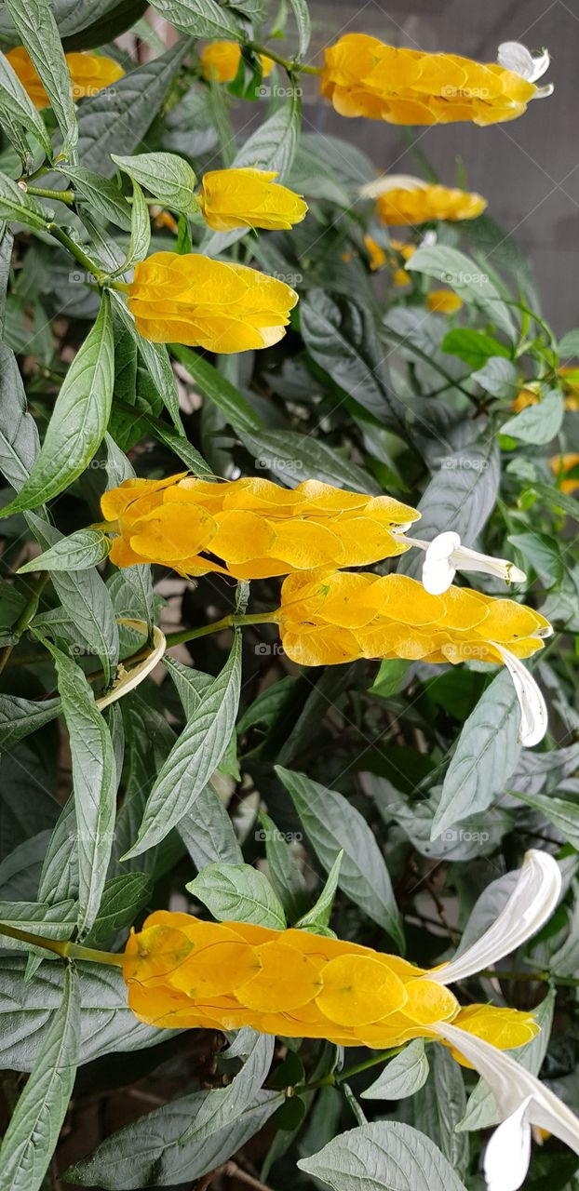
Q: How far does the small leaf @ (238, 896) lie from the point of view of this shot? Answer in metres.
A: approximately 0.40 meters
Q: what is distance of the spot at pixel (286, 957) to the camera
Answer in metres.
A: approximately 0.38 meters
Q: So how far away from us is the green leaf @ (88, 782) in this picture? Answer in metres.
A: approximately 0.36 meters
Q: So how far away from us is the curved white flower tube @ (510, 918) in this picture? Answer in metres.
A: approximately 0.40 meters
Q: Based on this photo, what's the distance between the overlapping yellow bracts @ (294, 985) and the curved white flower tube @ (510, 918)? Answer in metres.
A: approximately 0.06 meters
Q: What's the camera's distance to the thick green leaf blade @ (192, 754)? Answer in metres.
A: approximately 0.39 meters
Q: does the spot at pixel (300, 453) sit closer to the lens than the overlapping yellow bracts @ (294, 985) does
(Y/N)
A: N
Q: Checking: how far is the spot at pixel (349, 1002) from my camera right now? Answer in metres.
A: approximately 0.38 meters
